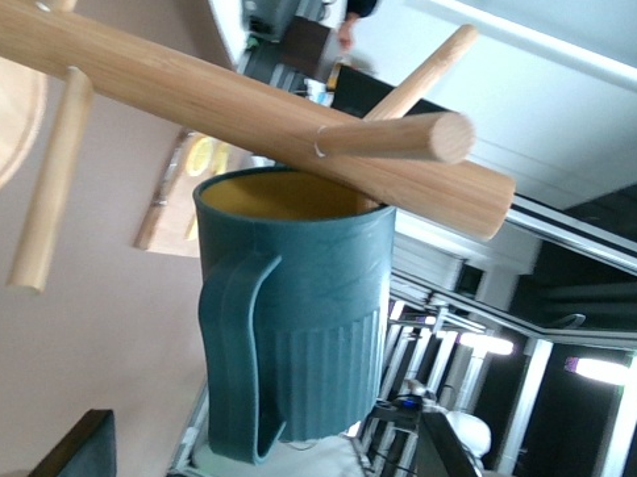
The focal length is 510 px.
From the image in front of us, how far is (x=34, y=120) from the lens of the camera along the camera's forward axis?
358 millimetres

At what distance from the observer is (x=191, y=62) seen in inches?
7.03

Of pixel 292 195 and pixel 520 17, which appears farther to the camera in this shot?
pixel 520 17

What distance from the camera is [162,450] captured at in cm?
157.0

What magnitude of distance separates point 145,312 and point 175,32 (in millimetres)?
477

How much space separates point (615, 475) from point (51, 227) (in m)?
1.611

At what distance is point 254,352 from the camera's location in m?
0.162

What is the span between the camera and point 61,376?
601mm

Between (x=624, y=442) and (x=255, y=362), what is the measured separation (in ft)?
5.076

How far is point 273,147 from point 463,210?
0.068 meters

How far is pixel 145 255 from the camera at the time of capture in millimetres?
735

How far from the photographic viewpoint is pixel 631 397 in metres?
1.391

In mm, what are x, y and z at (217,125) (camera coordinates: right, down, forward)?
(-36, -40, 179)

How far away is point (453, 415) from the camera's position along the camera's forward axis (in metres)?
1.307

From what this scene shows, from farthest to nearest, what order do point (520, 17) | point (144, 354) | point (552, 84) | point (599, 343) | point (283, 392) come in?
point (552, 84) > point (520, 17) > point (599, 343) > point (144, 354) > point (283, 392)

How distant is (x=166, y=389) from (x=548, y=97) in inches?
130.61

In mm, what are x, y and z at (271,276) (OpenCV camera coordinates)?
(-15, 12, 166)

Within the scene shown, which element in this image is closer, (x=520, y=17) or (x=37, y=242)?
(x=37, y=242)

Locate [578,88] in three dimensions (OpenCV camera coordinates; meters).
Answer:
(1.708, -0.989, 3.373)

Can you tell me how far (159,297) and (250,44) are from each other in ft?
1.519

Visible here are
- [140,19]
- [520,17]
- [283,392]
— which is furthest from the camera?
[520,17]

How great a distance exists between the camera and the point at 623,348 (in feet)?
4.939

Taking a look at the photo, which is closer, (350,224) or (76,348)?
(350,224)
